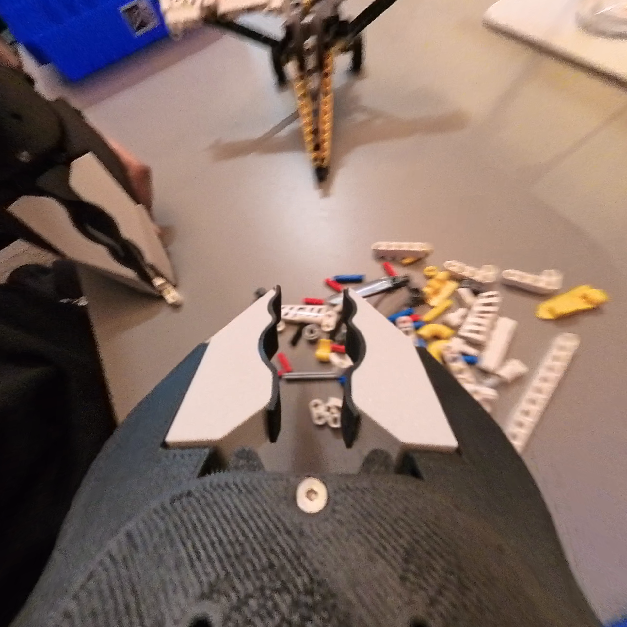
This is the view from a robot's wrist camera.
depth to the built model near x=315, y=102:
23.3 cm
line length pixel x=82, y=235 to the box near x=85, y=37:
37.1 cm
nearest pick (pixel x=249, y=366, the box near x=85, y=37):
pixel x=249, y=366
